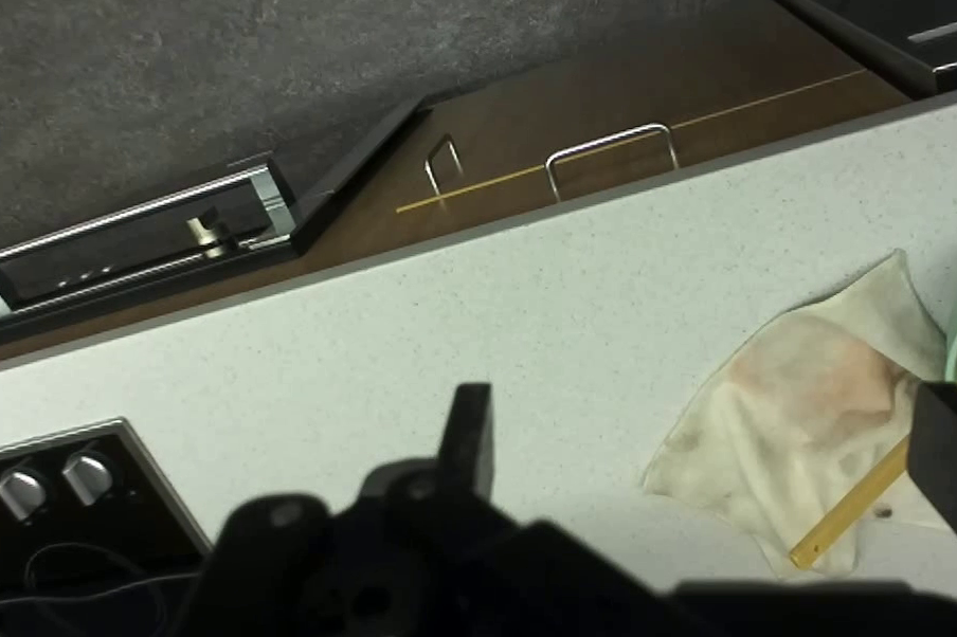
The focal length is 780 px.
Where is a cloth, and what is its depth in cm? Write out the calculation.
Pixel: (796, 415)
Endpoints: (719, 516), (909, 279)
Apparent span = √((909 - 719)² + (516 - 279)²) = 304 px
True span ≈ 24.9 cm
Distance from the camera = focal length · true span / apparent span = 780 · 24.9 / 304 = 63.9 cm
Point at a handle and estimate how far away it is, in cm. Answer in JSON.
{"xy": [584, 147], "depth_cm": 66.2}
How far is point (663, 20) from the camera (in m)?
1.389
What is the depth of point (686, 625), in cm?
7.9
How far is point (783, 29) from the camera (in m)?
0.934
